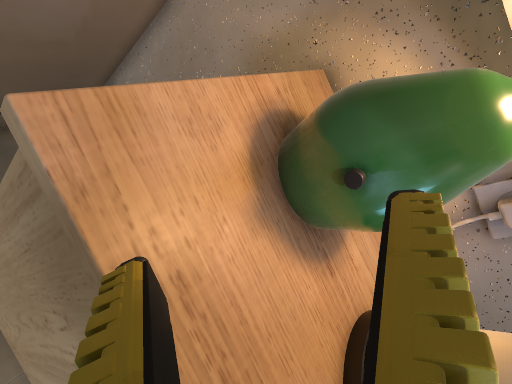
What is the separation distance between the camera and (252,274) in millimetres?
262

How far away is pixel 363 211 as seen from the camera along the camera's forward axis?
26.4 centimetres

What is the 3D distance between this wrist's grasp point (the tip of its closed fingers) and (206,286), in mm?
107

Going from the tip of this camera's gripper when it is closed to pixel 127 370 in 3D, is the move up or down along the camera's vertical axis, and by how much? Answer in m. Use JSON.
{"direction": "down", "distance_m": 0.018}

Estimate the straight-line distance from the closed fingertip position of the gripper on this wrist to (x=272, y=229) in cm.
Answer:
16.0

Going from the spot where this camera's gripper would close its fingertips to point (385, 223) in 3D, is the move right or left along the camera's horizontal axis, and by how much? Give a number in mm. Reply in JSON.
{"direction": "right", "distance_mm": 40}

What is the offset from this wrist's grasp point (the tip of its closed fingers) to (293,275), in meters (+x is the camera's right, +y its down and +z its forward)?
(0.032, 0.056, 0.163)

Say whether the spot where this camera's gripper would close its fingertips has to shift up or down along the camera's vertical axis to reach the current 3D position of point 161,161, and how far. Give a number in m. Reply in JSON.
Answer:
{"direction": "up", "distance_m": 0.051}

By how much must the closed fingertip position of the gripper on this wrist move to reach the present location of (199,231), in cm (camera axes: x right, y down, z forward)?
(-5.0, 0.3, 9.8)

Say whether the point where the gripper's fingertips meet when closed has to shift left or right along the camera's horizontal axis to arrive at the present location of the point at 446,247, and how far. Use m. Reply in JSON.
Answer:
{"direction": "right", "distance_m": 0.046}

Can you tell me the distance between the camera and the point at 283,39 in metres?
0.530

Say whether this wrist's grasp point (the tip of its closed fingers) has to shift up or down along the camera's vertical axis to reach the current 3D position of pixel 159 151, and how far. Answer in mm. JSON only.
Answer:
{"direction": "up", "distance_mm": 58}

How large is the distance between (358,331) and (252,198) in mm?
196

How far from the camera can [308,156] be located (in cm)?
28.1

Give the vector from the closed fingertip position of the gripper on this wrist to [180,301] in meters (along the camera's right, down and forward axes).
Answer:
(-0.058, 0.048, 0.071)

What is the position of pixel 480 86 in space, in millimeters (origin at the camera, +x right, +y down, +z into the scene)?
(163, -77, 220)

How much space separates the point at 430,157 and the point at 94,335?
0.783 ft

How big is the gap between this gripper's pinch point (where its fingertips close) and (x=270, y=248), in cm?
15.3

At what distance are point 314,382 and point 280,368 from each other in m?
0.050

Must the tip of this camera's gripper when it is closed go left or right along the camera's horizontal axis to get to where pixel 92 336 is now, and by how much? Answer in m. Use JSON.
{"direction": "left", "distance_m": 0.055}
